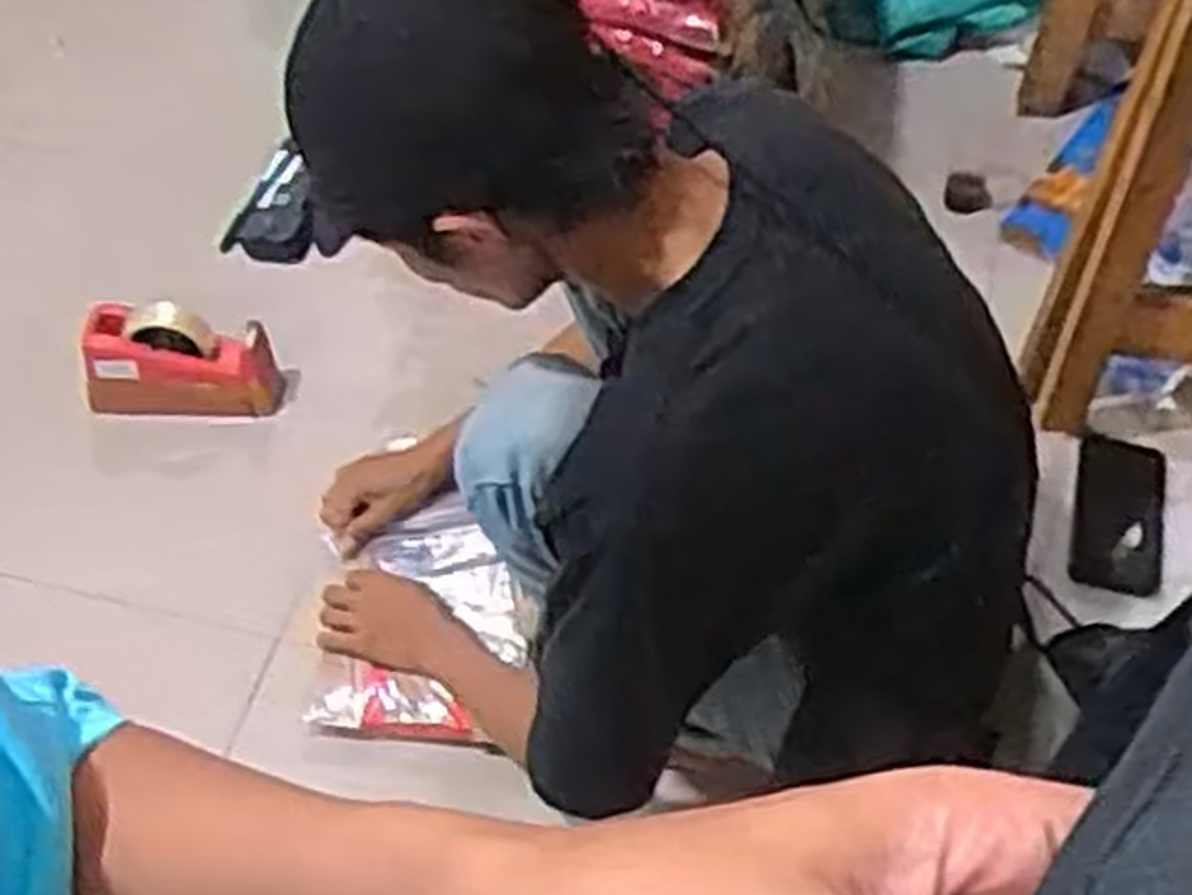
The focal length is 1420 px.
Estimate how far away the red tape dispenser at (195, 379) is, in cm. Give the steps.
Edge pixels: (82, 365), (282, 371)
Real size ~ 20.4 cm
Size in pixels = sqrt((282 - 82)**2 + (371 - 365)**2) = 200 px
Depth = focal length * real size / size in pixels = 1420 * 20.4 / 200 = 144.8 cm
